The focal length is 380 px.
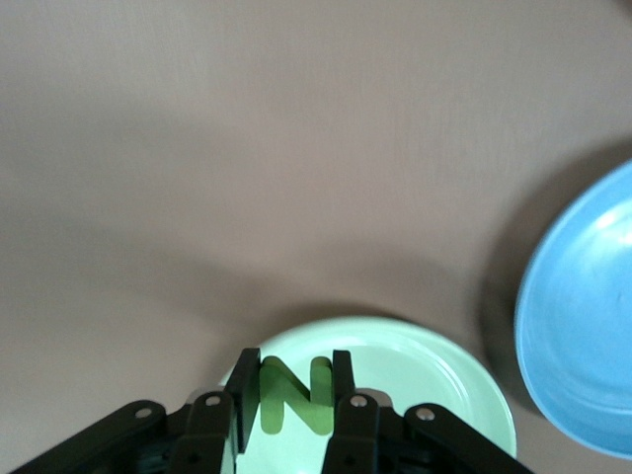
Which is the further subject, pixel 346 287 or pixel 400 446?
pixel 346 287

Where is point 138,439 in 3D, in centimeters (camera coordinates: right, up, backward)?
(-4.8, -5.3, -10.2)

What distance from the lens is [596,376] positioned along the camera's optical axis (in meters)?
0.248

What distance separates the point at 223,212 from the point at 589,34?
22.4cm

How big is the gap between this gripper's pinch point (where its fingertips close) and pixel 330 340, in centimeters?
7.9

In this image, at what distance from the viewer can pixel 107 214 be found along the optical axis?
0.228 meters

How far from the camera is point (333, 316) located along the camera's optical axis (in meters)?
0.243

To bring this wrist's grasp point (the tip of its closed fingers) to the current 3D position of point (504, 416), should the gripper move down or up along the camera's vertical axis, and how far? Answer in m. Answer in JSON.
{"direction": "down", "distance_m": 0.044}

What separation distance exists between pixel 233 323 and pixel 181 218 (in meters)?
0.073

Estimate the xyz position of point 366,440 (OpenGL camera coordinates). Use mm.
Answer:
(12, -48, -92)

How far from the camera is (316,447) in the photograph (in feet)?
0.865

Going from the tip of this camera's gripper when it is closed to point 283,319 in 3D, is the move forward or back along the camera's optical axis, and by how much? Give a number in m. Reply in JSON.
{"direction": "forward", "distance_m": 0.080}

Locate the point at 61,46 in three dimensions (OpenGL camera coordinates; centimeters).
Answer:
(-13.9, 10.5, -20.6)

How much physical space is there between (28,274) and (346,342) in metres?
0.204

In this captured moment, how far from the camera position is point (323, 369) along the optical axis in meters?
0.150

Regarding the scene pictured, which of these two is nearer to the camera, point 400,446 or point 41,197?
point 400,446

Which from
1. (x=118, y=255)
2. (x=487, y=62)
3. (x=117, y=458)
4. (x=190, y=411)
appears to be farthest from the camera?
(x=118, y=255)

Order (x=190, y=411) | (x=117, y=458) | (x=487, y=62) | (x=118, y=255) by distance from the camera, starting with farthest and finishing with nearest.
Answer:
(x=118, y=255) > (x=487, y=62) > (x=190, y=411) > (x=117, y=458)

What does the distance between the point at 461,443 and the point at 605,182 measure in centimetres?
17.8

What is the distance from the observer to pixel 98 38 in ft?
0.671

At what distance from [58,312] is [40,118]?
0.390 feet

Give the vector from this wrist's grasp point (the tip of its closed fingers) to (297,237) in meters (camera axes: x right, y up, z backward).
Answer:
(-0.003, 0.064, -0.067)

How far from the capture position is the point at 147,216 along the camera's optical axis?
8.98 inches

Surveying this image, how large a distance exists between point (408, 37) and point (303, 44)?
0.056 meters

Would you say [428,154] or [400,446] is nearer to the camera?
[400,446]

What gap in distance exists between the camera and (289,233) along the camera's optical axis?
231 mm

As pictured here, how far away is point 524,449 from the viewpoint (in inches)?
10.59
